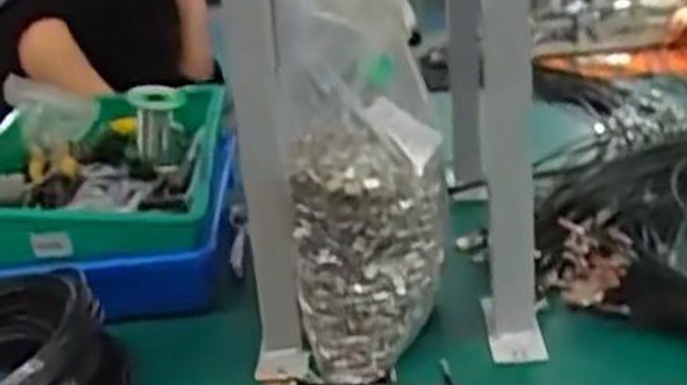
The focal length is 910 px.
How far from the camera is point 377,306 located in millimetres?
658

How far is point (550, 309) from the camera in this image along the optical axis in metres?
0.730

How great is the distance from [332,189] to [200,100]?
1.409 feet

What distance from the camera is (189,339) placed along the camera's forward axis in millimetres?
776

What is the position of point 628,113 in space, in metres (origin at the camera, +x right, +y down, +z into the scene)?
(0.368, -0.103, 1.179)

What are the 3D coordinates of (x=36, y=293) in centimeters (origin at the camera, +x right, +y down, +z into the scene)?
(-24.1, 8.0, 71.4)

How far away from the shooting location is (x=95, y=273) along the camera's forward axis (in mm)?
776

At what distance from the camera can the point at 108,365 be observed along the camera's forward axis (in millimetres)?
658

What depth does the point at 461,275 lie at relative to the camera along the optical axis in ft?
2.795

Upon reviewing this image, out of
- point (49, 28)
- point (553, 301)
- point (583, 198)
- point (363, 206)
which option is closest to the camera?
point (363, 206)

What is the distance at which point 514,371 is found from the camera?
2.168 ft

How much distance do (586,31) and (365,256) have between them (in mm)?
1080

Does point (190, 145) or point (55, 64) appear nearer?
point (190, 145)

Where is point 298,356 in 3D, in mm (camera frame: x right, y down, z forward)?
(-36, 129, 721)

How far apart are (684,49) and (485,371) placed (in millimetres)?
997

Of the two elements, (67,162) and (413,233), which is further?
(67,162)

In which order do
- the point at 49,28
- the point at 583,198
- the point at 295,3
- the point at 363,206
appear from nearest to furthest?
1. the point at 295,3
2. the point at 363,206
3. the point at 583,198
4. the point at 49,28

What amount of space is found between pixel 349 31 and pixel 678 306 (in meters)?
0.327

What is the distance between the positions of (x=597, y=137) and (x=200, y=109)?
49.3 cm

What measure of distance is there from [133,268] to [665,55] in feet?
3.395

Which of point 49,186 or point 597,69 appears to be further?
point 597,69

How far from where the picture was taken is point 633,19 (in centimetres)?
160.1

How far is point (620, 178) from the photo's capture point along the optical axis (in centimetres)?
91.9
